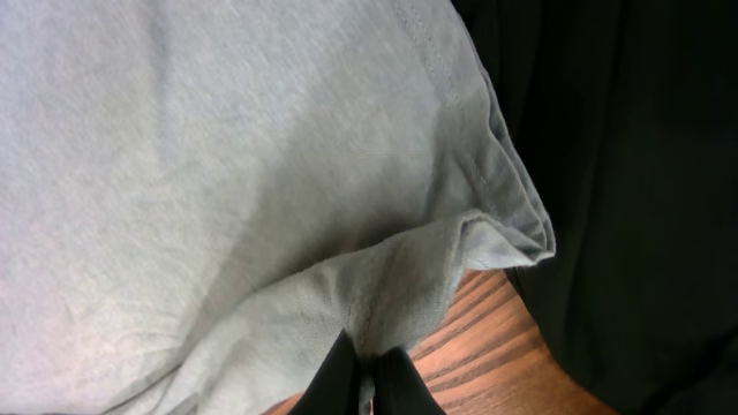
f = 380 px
how much farther is the surface at (263, 315) compared to the surface at (610, 309)
Give it in m. Tell me briefly. Answer: Looks like 0.045 metres.
how much farther is the surface at (616, 370) compared to the surface at (340, 25)
Give it in m. Tell me briefly. Answer: Looks like 0.028 metres.
how much farther is the surface at (416, 120) compared to the surface at (573, 110)
Give it in m. Tell me briefly. Answer: Looks like 0.028 metres.
Guess how far the surface at (213, 297) is from the lens. Give it in m. Tell me briefly. Answer: Approximately 0.237 metres.
How long would a straight line from the surface at (616, 370) to the surface at (416, 120) be, in m? Answer in a sentence. Answer: I get 0.168 metres.
